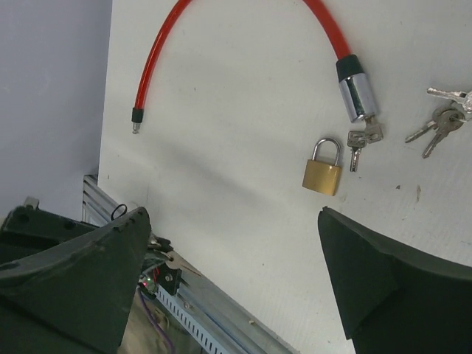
The small padlock at column 321, row 177: how far in front of the fingers, along the direction the hand points?
about 10.9 cm
Estimate the straight-line distance from the gripper tips to the thin key at column 356, row 138.
about 18.6 cm
how far left-right is the small padlock at column 321, row 177 relative to the hand
right 8.9 cm
